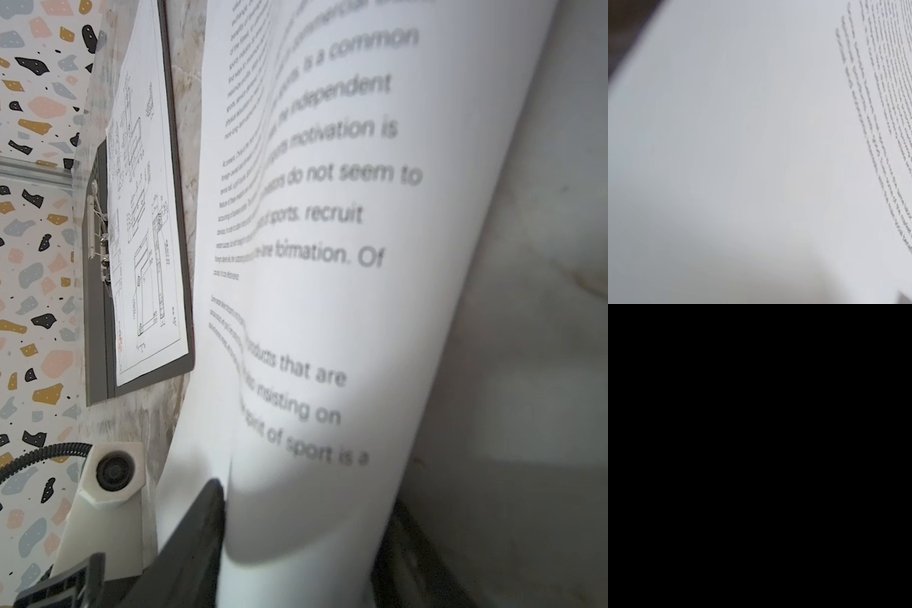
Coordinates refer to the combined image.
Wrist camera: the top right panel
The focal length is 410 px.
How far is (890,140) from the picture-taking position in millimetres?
156

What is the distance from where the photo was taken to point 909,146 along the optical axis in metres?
0.173

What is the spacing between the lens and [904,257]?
0.155 metres

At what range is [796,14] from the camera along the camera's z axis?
0.281ft

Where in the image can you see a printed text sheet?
(717, 211)

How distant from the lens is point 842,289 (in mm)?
115

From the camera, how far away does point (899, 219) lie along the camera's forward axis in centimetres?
15.7

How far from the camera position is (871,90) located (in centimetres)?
14.0
